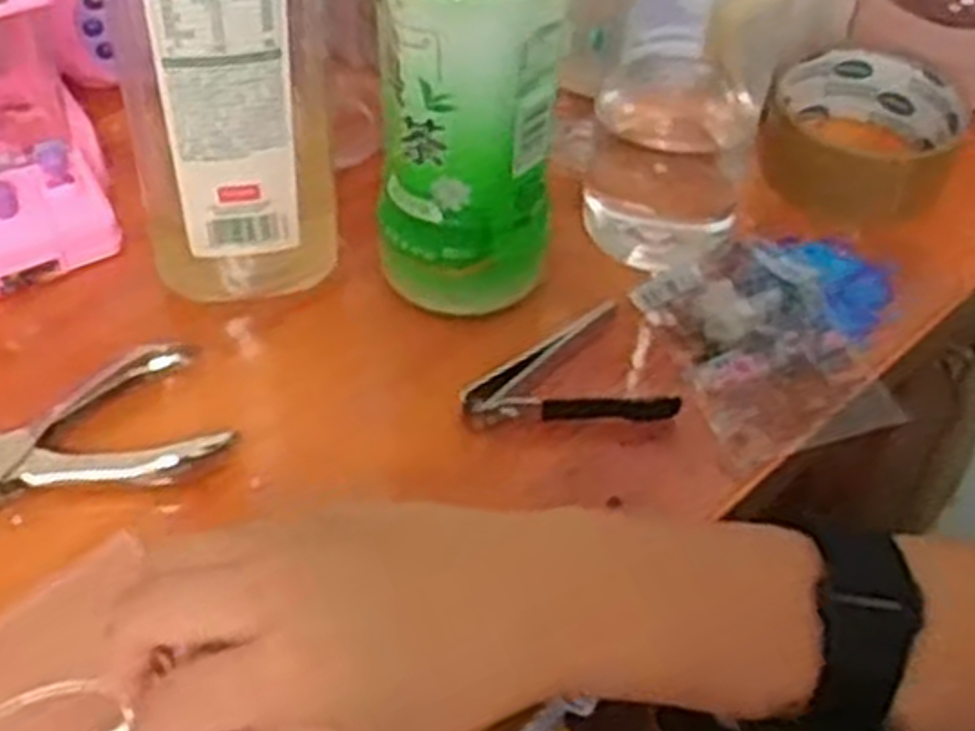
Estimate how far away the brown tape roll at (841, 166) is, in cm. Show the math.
Endpoints: (759, 136), (965, 136)
Physical size ≈ 9.0 cm
Size in the image = 965 − 759 = 206 px
Focal length ≈ 1270 px
Distance = focal length × physical size / size in the image = 1270 × 9.0 / 206 = 55.5 cm
